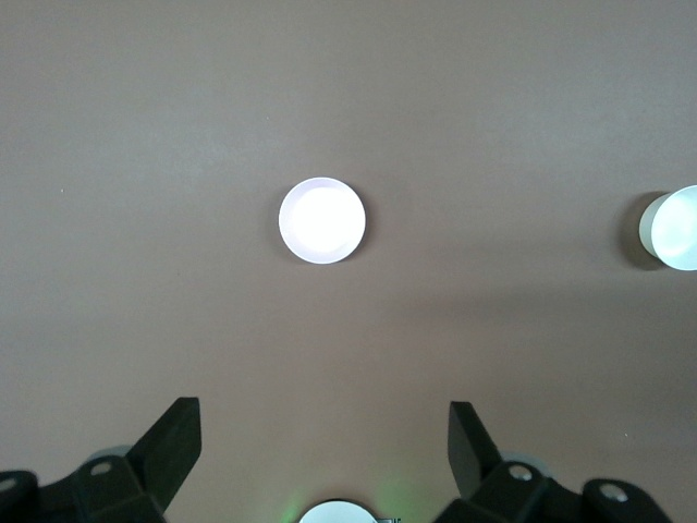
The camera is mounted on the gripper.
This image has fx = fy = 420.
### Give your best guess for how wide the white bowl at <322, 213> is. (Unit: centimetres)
12.4 cm

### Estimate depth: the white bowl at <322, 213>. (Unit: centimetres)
61.8 cm

